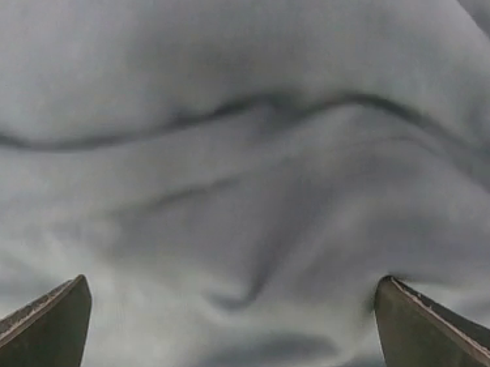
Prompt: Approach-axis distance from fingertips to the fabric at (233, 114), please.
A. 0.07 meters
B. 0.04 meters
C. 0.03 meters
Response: B

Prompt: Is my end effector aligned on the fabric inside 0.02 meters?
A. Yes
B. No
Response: B

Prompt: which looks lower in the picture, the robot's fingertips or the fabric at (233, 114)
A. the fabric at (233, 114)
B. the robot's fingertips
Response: B

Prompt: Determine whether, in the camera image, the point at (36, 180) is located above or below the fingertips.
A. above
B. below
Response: A

